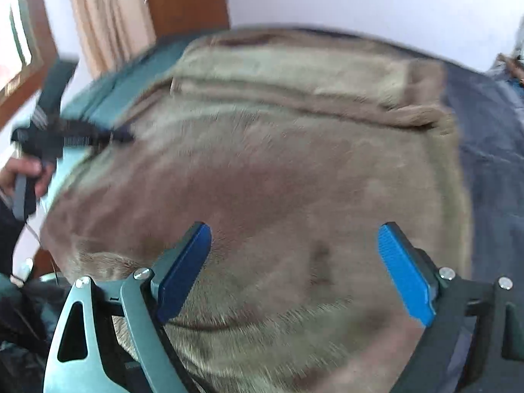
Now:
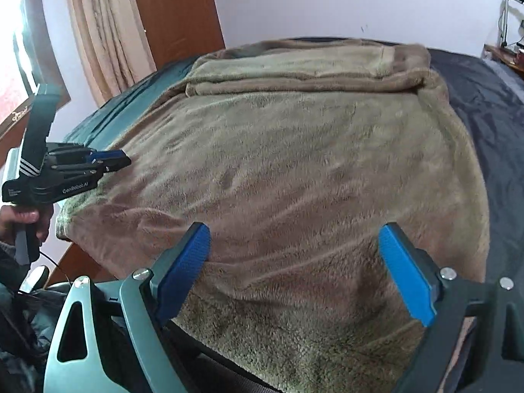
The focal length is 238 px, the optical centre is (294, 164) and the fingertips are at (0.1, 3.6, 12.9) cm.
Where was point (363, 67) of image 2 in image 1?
[369, 87]
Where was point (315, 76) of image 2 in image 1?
[314, 93]
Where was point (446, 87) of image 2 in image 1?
[458, 134]
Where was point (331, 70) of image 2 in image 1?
[333, 87]
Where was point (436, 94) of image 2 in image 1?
[446, 143]
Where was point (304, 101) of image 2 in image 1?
[296, 129]
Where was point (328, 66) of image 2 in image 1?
[331, 80]
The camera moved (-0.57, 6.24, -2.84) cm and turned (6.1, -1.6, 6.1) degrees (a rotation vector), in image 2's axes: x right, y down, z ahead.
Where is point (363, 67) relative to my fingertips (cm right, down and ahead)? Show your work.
Same point in image 1: (369, 87)
Lens distortion: too large to triangulate
Depth ~ 29.9 cm
Right of the camera ~ 9.5 cm
Down from the camera ~ -13.4 cm
From the fingertips = (right, down, depth) - fingertips = (9.5, -13.4, 29.9) - (0.1, 3.6, 12.9) = (9.4, -17.0, 17.0) cm
Between the fingers? no
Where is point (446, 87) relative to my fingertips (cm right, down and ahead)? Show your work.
Same point in image 1: (458, 134)
Lens distortion: too large to triangulate
Depth ~ 23.7 cm
Right of the camera ~ 18.7 cm
Down from the camera ~ -9.5 cm
From the fingertips = (right, down, depth) - fingertips = (18.7, -9.5, 23.7) - (0.1, 3.6, 12.9) = (18.6, -13.1, 10.8) cm
Between the fingers? no
